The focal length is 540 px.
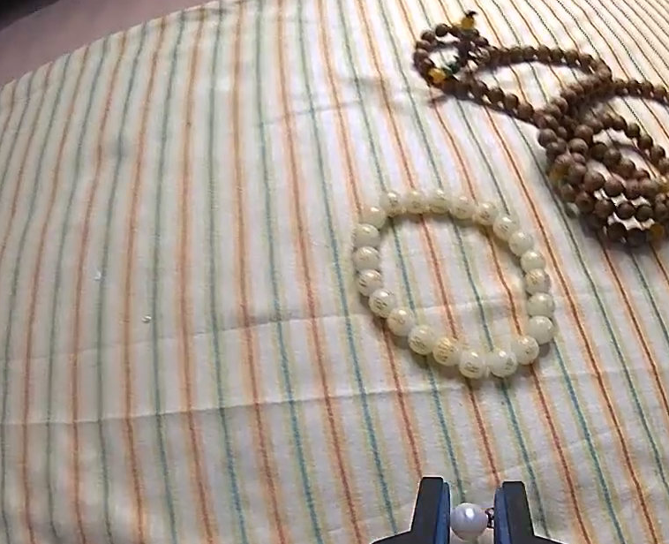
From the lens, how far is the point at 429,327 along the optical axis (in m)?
0.15

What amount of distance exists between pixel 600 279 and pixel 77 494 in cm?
16.6

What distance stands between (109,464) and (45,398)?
0.03 metres

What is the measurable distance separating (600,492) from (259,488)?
0.290ft

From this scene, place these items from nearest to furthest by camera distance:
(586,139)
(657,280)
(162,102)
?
1. (657,280)
2. (586,139)
3. (162,102)

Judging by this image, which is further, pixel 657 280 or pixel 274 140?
pixel 274 140

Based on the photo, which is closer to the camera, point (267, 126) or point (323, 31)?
point (267, 126)

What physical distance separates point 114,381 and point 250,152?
89mm

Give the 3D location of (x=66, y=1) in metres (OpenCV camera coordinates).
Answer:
(-0.178, -0.173, 0.283)

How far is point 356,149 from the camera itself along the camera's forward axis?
0.18 meters

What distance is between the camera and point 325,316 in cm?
15.2

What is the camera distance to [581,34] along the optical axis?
22.4 cm

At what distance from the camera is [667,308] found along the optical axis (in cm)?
14.6

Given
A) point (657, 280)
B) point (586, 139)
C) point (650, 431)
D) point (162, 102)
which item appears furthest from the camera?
point (162, 102)

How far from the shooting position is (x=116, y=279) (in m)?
0.16

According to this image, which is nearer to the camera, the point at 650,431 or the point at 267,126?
the point at 650,431

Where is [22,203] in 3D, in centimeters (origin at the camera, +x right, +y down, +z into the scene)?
(-12.4, -3.1, 18.8)

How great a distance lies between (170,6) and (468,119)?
17.6 cm

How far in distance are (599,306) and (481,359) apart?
4.3 centimetres

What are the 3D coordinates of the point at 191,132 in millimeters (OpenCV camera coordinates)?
(-55, -53, 197)

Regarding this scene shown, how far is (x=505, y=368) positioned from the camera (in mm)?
137

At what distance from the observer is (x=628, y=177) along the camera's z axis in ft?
0.57

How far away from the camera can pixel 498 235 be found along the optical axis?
16.2 centimetres
